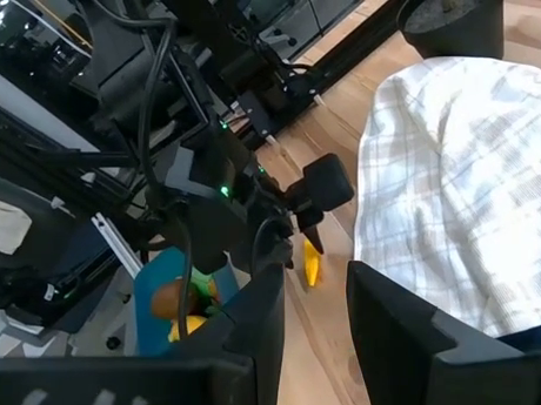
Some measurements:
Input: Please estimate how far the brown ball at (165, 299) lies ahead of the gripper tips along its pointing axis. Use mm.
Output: 310
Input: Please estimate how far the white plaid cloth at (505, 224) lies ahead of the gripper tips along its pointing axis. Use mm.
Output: 211
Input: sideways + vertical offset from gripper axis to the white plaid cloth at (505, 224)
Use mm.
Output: right by 184 and down by 72
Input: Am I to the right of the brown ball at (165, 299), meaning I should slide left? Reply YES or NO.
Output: YES
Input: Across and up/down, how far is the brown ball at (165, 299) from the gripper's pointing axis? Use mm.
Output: left by 159 and down by 215
